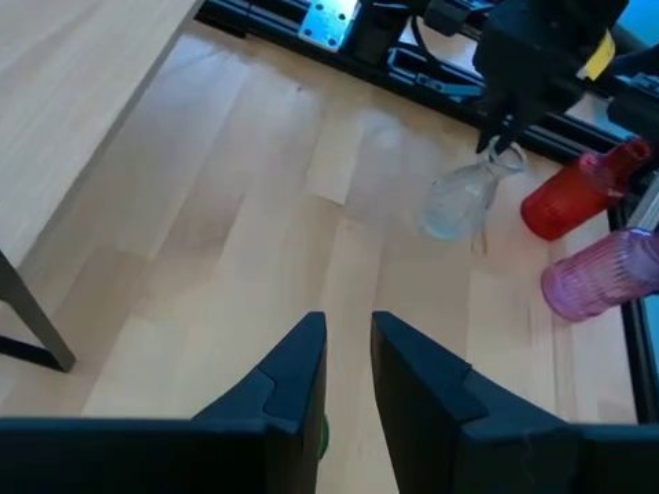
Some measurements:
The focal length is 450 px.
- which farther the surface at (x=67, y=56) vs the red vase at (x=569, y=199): the red vase at (x=569, y=199)
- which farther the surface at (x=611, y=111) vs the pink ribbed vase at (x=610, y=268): the pink ribbed vase at (x=610, y=268)
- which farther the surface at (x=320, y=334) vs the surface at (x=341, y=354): the surface at (x=341, y=354)
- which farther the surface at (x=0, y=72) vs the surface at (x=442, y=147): the surface at (x=442, y=147)
